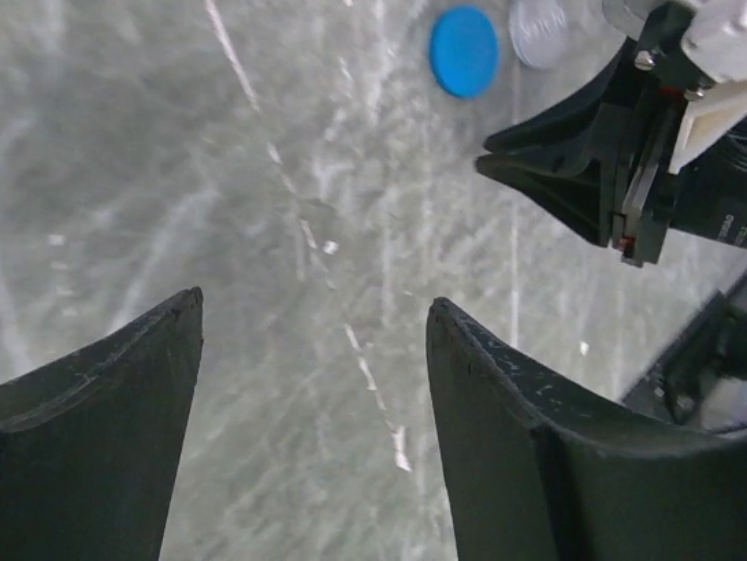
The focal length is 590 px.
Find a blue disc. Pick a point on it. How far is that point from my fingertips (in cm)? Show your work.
Where the fingertips would meet: pixel (313, 305), depth ≈ 14.9 cm
Blue disc: pixel (465, 48), depth ≈ 33.1 cm
Forward = object depth - fingertip depth = 33.1 - 14.9 = 18.2 cm
Right of the fingertips ≈ 7.8 cm
Down from the fingertips ≈ -12.3 cm
Total distance = √(forward² + right² + down²) = √(18.2² + 7.8² + (-12.3)²) = 23.3 cm
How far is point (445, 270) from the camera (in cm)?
34.9
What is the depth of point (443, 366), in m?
0.123
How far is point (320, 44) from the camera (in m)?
0.283
